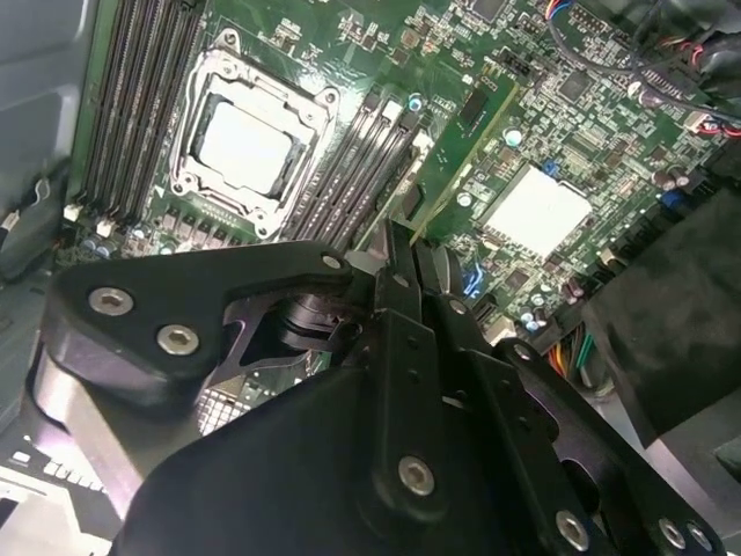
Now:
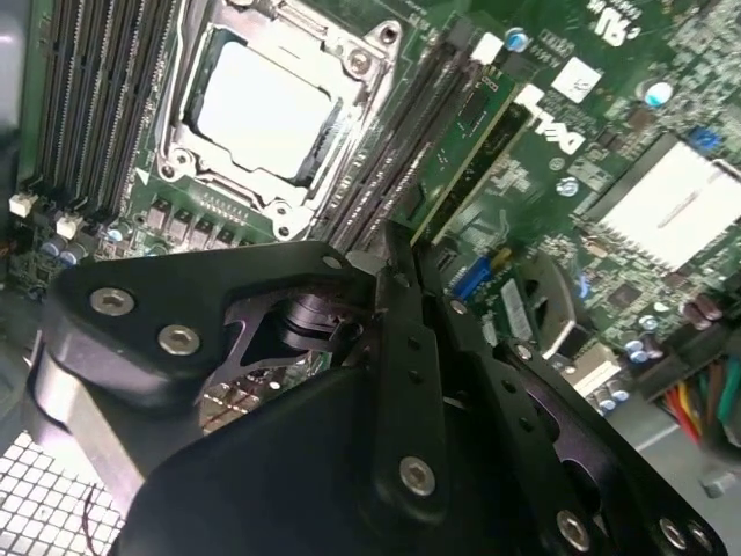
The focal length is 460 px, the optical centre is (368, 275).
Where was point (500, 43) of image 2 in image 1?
[399, 107]
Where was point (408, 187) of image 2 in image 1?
[351, 199]
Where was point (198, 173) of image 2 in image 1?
[200, 189]
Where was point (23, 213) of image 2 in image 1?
[73, 218]
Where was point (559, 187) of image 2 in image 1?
[458, 199]
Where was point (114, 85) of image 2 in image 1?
[141, 128]
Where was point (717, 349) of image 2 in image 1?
[579, 317]
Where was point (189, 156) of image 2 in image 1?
[193, 178]
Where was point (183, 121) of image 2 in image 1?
[189, 153]
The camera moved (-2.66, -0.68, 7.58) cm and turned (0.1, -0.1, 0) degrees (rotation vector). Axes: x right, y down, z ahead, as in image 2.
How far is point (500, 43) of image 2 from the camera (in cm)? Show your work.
Match in image 1: (399, 107)
Lens distortion: small
Without the rotation = (399, 107) rotated by (-0.1, 0.1, 0) degrees = (400, 108)
Parallax in x = 400 - 500 = -100 px
Pixels from centre = 400 - 368 = 32 px
Depth = (focal length * move right - pixels from centre * move ahead) / parallax = (460 * (-2.66) - 32 * 7.58) / (-100) = (-1223.6 - 242.56) / (-100) = -1466.16 / (-100) = 14.7 cm
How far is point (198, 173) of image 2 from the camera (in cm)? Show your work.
Match in image 1: (200, 189)
Lens distortion: small
Without the rotation = (200, 189) rotated by (-0.1, 0.1, 0) degrees = (201, 190)
Parallax in y = 190 - 173 = 17 px
Pixels from centre = 190 - 275 = -85 px
Depth = (focal length * move down - pixels from centre * move ahead) / parallax = (460 * (-0.68) - (-85) * 7.58) / 17 = (-312.8 - (-644.3)) / 17 = 331.5 / 17 = 19.5 cm
